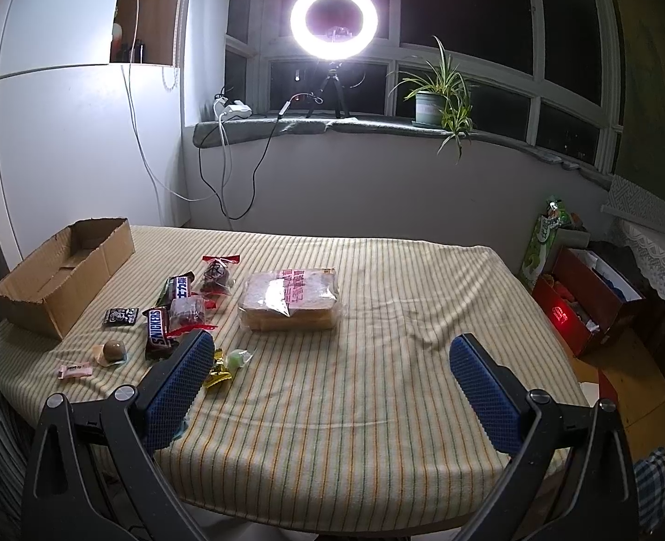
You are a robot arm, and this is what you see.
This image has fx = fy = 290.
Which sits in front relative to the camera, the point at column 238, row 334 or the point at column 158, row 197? point at column 238, row 334
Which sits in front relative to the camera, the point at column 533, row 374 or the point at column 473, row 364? point at column 473, row 364
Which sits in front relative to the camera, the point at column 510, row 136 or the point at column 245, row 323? point at column 245, row 323
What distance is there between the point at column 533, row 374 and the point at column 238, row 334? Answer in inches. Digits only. 12.8
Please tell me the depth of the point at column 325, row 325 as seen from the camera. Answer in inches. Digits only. 11.9
